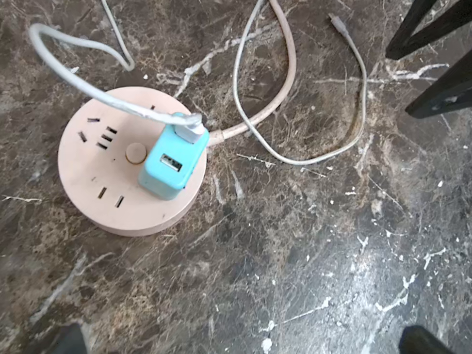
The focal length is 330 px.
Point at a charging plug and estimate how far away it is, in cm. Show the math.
Position in the image: (173, 158)
Opposite edges: (153, 146), (194, 168)
Size in the image = √((194 − 153)² + (168 − 146)²) = 47 px
Real size ≈ 2.5 cm
Distance = focal length × real size ÷ size in the image = 330 × 2.5 ÷ 47 = 17.6 cm
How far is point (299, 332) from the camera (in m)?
0.25
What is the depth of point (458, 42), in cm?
38.9
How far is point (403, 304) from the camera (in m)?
0.27
